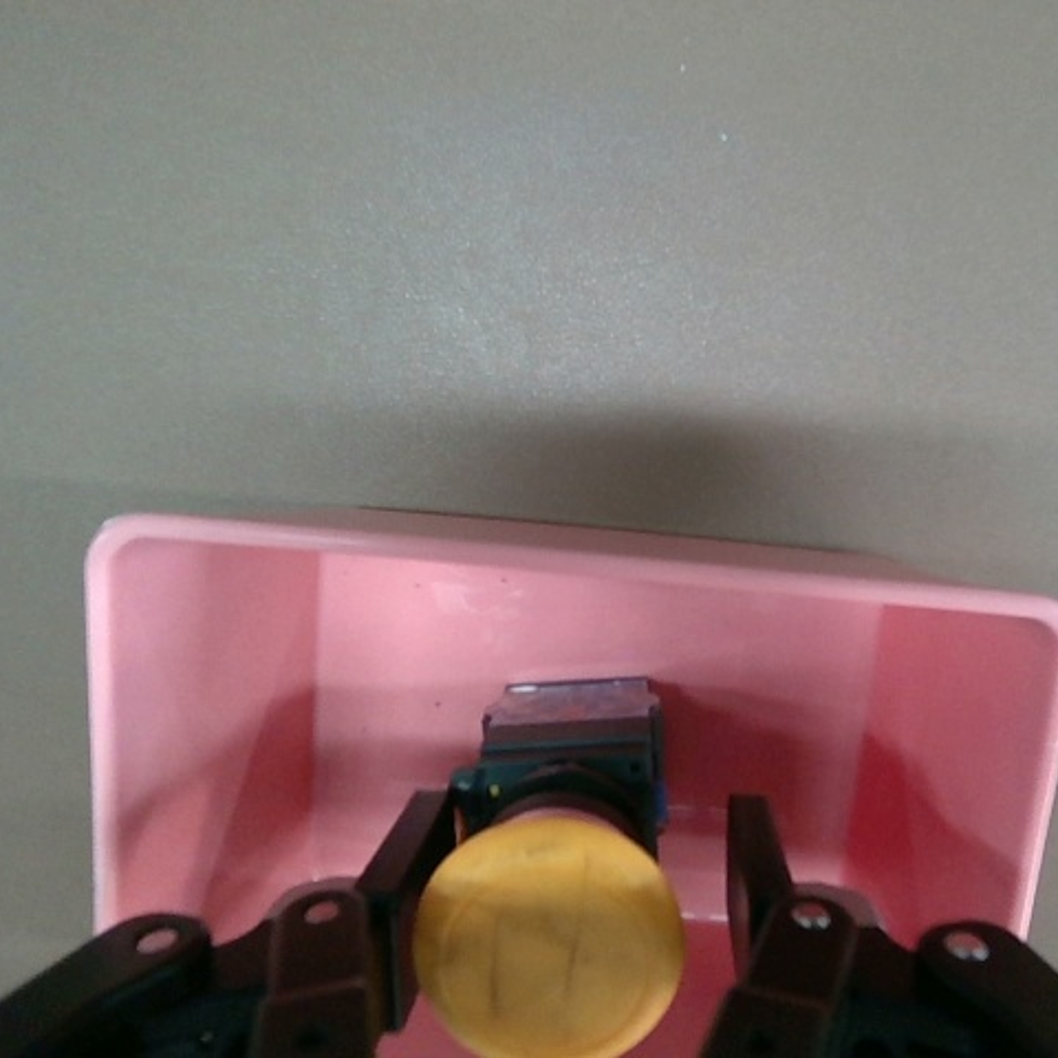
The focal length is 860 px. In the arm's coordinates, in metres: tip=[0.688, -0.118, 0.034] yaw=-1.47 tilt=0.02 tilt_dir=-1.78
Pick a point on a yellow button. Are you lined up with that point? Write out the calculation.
Yellow button: at (547, 946)
Going straight down, the gripper lands at: (595, 842)
Gap right in the image ~ -0.005 m
Gap up in the image ~ 0.007 m (as if seen from straight overhead; perspective puts the point's pixel below the landing spot)
Image right, in the arm's axes = (cos(yaw), sin(yaw)) = (cos(-1.47), sin(-1.47)) = (0.101, -0.995)
Image up, in the arm's axes = (-sin(yaw), cos(yaw)) = (0.995, 0.101)
Move = gap right * image right + gap up * image up = -0.005 * (0.101, -0.995) + 0.007 * (0.995, 0.101) = (0.006, 0.006) m
Goal = tip + move = (0.688, -0.118) + (0.006, 0.006) = (0.694, -0.112) m
Length of the move = sqrt(0.006**2 + 0.006**2) = 0.008 m
Lined up (within 0.02 m)? 0.008 < 0.02, so yes
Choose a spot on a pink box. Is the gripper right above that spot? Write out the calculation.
Pink box: at (580, 554)
Going straight down, the gripper lands at: (595, 842)
Gap right in the image ~ 0.000 m
Gap up in the image ~ 0.060 m
Image right, in the arm's axes = (cos(yaw), sin(yaw)) = (cos(-1.47), sin(-1.47)) = (0.101, -0.995)
Image up, in the arm's axes = (-sin(yaw), cos(yaw)) = (0.995, 0.101)
Move = gap right * image right + gap up * image up = 0.000 * (0.101, -0.995) + 0.060 * (0.995, 0.101) = (0.060, 0.006) m
Goal = tip + move = (0.688, -0.118) + (0.060, 0.006) = (0.748, -0.112) m
Length of the move = sqrt(0.060**2 + 0.006**2) = 0.060 m
Lined up (within 0.02 m)? 0.060 >= 0.02, so no
